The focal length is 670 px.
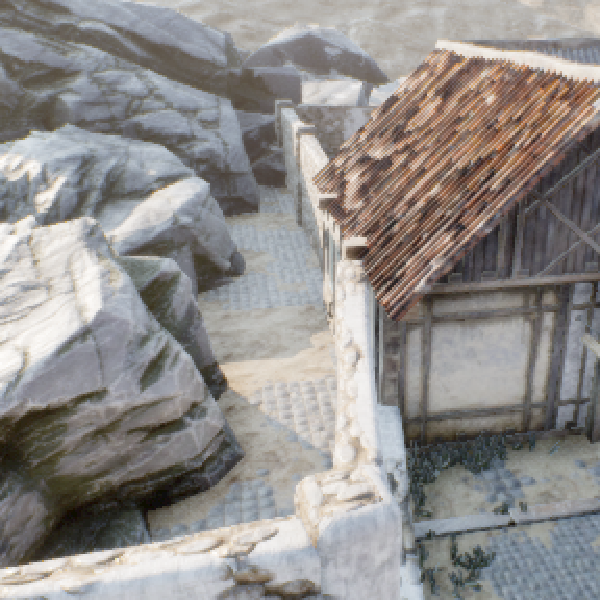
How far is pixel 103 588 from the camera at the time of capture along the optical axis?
5.05 meters

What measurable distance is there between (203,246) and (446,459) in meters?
8.90

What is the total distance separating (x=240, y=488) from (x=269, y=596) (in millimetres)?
5259

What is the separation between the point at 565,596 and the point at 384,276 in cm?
483

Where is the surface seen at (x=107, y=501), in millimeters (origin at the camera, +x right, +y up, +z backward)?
(-2629, -2777, -9676)

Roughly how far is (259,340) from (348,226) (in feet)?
12.8

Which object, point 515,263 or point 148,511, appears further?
point 148,511

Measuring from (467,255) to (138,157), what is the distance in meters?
12.8

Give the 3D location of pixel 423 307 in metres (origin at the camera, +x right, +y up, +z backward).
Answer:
(1.90, -0.09, -9.86)

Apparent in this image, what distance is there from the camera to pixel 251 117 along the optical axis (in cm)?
2741

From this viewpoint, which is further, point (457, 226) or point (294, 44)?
point (294, 44)

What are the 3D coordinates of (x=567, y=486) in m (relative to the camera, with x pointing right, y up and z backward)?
(4.14, -2.84, -10.01)

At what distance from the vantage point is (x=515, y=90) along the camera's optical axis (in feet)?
33.5

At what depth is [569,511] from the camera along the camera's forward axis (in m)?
9.45

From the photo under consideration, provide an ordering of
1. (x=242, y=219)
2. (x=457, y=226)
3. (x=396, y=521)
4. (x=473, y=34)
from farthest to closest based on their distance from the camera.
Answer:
(x=473, y=34)
(x=242, y=219)
(x=457, y=226)
(x=396, y=521)

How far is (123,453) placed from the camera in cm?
943

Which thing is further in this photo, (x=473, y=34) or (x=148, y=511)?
(x=473, y=34)

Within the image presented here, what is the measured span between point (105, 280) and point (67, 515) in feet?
10.8

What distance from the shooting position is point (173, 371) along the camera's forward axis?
9.50 meters

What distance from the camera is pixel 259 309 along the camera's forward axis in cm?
1632

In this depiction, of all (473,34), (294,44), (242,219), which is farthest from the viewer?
(473,34)

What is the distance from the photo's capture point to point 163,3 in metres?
60.8

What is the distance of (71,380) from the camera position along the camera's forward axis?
8765mm
